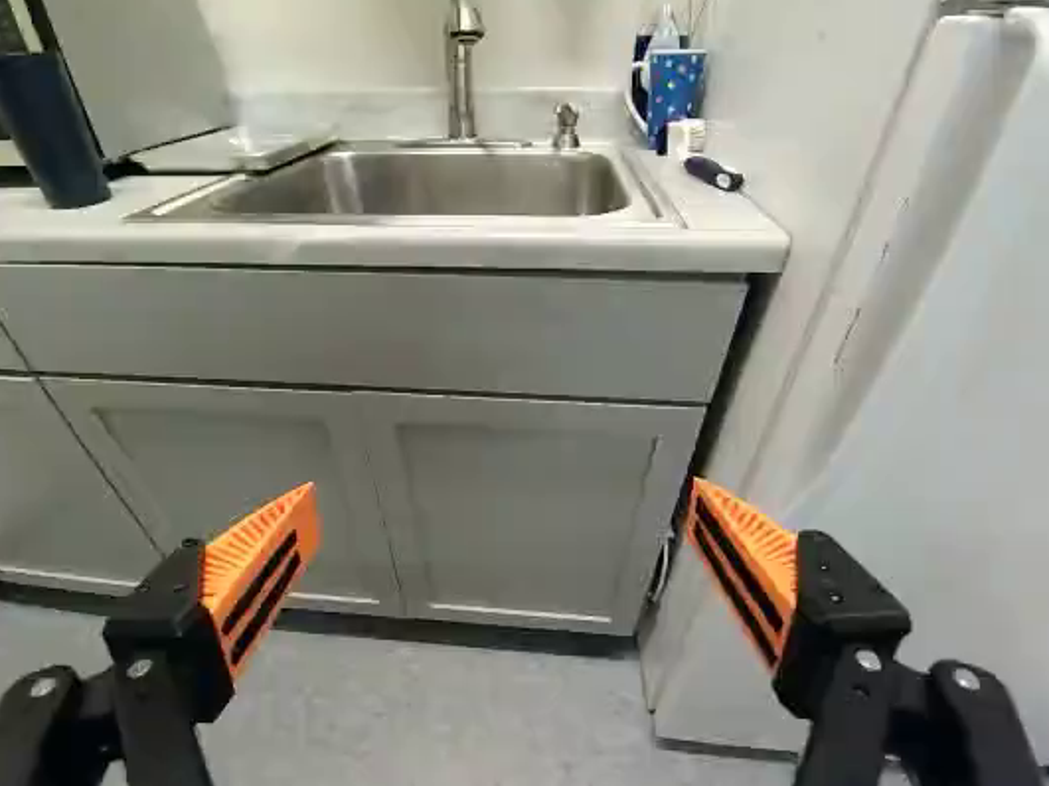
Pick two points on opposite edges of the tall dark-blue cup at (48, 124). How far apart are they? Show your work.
Actual size ≈ 8.2 cm
Opposite edges: (14, 142), (81, 109)
Size in pixels = √((81 - 14)² + (142 - 109)²) = 75 px
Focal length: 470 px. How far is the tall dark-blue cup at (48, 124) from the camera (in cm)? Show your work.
Depth = focal length · actual size / size in pixels = 470 · 8.2 / 75 = 51.4 cm
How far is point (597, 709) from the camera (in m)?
0.82
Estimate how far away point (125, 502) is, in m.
0.79
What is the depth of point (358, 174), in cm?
87.2
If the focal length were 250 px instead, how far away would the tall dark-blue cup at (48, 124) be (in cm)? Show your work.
Depth = focal length · actual size / size in pixels = 250 · 8.2 / 75 = 27.3 cm
